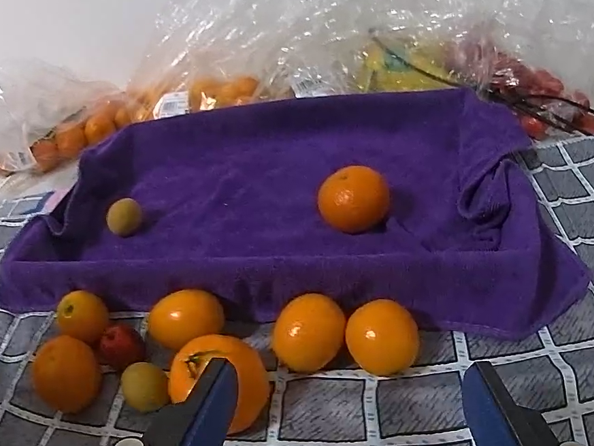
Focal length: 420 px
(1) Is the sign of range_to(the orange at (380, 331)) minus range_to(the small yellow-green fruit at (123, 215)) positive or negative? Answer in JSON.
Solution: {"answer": "negative"}
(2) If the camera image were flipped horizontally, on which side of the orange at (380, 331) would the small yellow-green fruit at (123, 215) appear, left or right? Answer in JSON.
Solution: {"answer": "right"}
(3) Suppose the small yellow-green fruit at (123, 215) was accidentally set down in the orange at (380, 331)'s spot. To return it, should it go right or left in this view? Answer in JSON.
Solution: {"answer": "left"}
